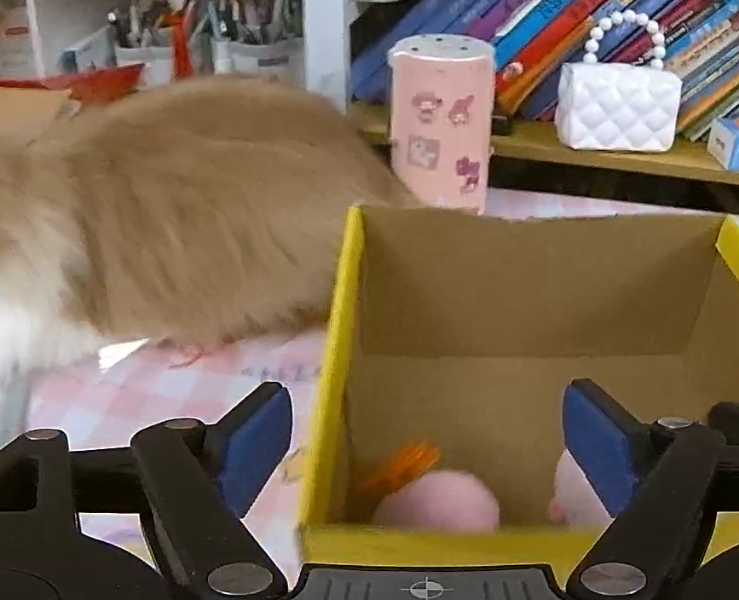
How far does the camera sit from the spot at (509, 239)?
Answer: 37.4 centimeters
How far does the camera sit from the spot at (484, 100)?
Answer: 48.4 centimeters
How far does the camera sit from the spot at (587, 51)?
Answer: 56.2 centimeters
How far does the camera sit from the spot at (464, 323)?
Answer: 41.2 centimeters
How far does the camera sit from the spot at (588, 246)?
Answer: 37.2 centimeters
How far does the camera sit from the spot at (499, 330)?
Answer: 41.4 centimeters
